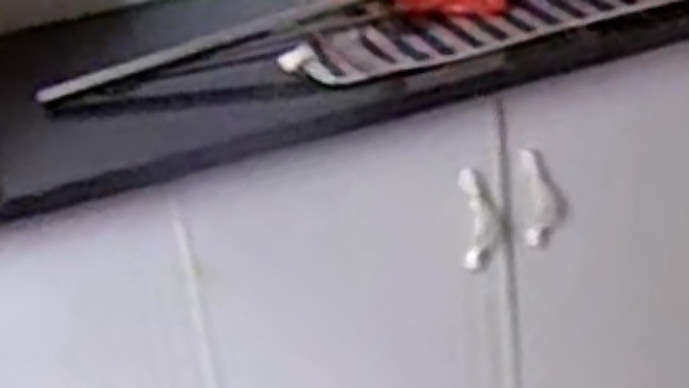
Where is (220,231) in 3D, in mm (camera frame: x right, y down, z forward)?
(-133, 40, 1361)

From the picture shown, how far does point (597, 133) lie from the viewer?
1.414m

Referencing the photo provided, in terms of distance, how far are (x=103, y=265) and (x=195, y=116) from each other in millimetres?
184

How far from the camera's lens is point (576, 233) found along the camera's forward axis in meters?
1.467

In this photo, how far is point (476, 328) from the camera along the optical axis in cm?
150.5

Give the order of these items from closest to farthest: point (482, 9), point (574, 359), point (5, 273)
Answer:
point (5, 273)
point (482, 9)
point (574, 359)

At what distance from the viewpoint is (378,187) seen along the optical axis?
4.538ft

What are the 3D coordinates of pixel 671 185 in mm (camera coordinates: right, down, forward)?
(384, -10, 1493)

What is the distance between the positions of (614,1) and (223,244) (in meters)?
0.502

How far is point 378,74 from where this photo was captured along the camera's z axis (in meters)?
1.330

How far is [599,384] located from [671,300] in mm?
139

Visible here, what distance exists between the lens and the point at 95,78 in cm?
136.0

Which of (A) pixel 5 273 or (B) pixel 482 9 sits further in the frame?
(B) pixel 482 9

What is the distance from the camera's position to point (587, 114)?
4.579 feet

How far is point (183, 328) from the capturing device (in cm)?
140.3

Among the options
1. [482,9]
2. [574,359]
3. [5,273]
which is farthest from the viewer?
[574,359]

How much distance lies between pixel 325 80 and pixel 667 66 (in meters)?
0.391

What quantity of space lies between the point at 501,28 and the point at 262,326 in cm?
42.2

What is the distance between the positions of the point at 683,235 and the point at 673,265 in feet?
0.136

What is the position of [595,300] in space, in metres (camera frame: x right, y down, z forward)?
(0.305, 0.130, 1.541)

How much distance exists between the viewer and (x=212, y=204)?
1339 mm

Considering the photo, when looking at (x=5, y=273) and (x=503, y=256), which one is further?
(x=503, y=256)
